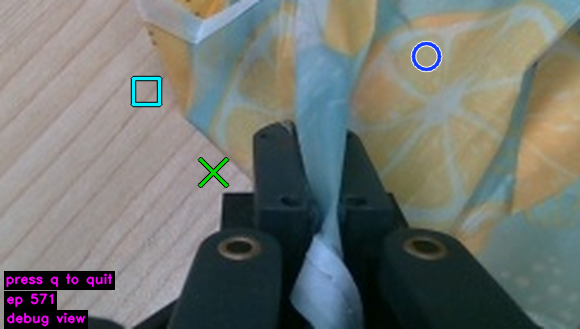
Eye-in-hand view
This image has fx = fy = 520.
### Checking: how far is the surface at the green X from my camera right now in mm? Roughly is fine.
124 mm.

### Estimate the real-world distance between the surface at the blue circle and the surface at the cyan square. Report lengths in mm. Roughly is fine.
71 mm.

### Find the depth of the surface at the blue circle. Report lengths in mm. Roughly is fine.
123 mm.

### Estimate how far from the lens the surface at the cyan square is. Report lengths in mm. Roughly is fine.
133 mm.

